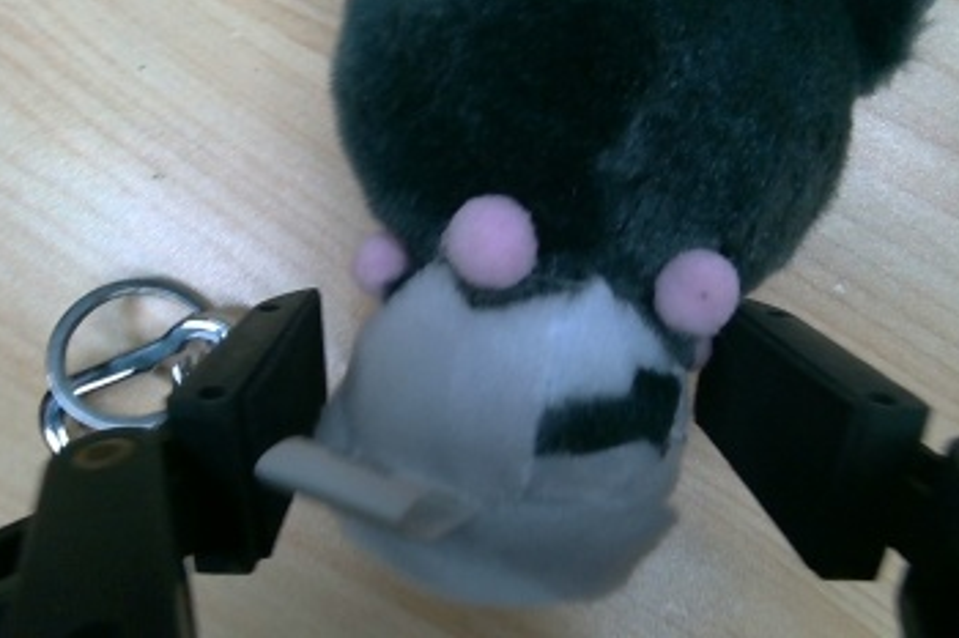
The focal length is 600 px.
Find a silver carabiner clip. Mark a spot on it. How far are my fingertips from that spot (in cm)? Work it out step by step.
Where the fingertips would meet: pixel (509, 343), depth ≈ 11.2 cm
Silver carabiner clip: pixel (179, 340), depth ≈ 11.7 cm
Ahead = object depth − fingertip depth = 11.7 − 11.2 = 0.5 cm
Right of the fingertips ≈ -6.5 cm
Down from the fingertips ≈ 0.0 cm
Total distance = √(ahead² + right² + down²) = √(0.5² + (-6.5)² + 0.0²) = 6.5 cm
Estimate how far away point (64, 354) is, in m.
0.118
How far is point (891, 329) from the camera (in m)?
0.114
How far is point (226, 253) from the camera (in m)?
0.119
